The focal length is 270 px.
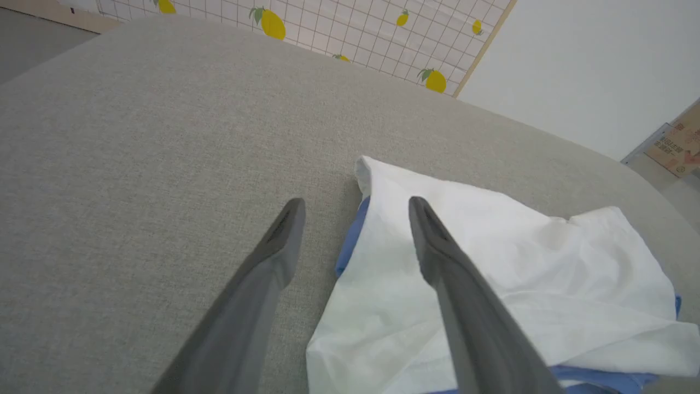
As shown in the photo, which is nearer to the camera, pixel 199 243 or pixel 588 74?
pixel 199 243

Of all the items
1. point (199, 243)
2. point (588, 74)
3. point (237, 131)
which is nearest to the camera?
point (199, 243)

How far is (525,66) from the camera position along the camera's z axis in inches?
41.04

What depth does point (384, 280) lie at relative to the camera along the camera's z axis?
0.170 m

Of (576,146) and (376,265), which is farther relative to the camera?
(576,146)

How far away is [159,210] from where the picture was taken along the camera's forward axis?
186mm

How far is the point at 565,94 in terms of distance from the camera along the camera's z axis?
1120 millimetres

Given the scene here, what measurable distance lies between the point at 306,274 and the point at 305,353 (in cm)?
4.9

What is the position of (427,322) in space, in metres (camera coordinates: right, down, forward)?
(0.048, 0.083, 0.162)

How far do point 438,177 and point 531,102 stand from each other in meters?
1.178

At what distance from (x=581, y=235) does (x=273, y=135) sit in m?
0.315

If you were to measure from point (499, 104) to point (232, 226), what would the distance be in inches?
50.72

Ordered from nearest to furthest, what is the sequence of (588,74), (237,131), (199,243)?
(199,243)
(237,131)
(588,74)

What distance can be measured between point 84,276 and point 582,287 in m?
0.368

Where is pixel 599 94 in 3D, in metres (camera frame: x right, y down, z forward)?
(1.086, -0.403, 1.111)

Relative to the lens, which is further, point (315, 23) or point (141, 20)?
point (315, 23)

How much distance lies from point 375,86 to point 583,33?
1078 mm

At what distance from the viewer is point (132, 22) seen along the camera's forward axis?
1.198ft

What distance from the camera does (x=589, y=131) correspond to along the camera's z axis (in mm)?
1246

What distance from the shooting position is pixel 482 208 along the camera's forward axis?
238 mm

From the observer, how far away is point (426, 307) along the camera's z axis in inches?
6.52

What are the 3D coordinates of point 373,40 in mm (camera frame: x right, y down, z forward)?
(78, -486, 871)

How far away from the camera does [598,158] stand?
20.36 inches
